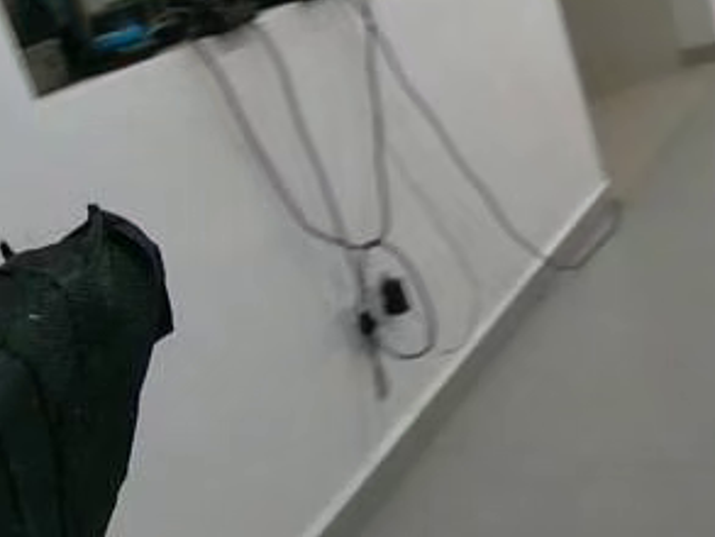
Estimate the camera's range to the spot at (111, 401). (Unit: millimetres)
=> 91 millimetres.
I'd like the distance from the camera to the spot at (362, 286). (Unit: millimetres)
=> 1556 millimetres.
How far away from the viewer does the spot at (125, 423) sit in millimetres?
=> 97 millimetres.
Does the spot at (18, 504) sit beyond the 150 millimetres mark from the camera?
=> No.
